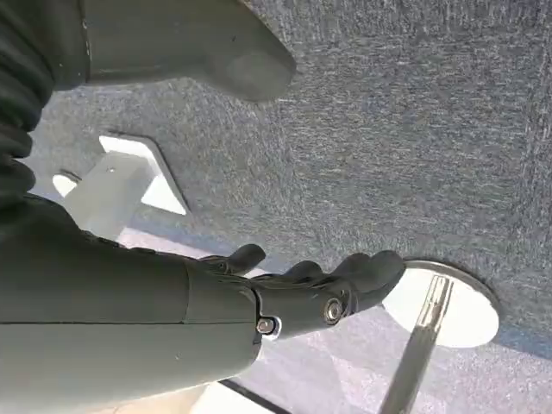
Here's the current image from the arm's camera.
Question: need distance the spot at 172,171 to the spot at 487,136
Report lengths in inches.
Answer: 37 in.

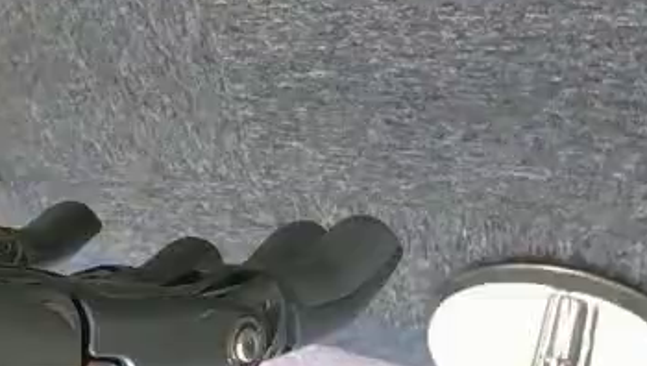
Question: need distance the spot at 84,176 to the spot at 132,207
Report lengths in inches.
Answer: 3 in.

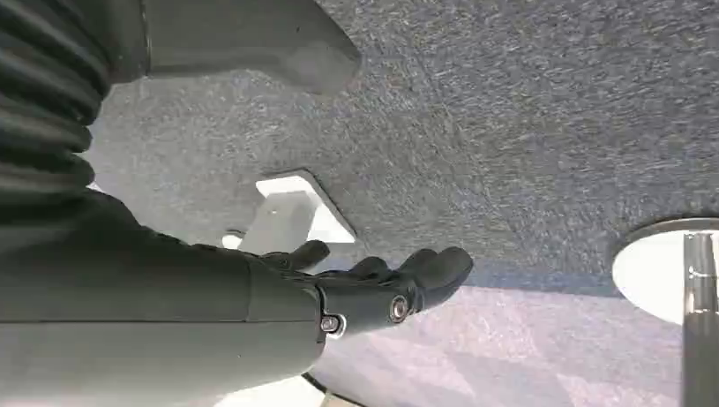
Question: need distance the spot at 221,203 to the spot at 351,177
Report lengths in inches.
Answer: 31 in.

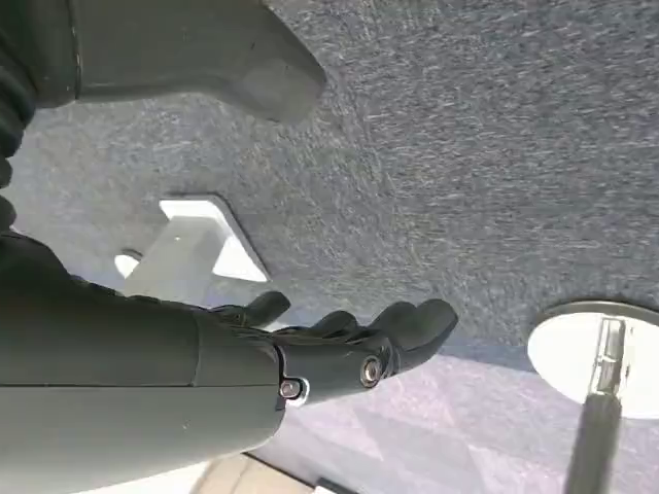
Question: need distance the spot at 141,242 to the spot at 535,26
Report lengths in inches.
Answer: 58 in.

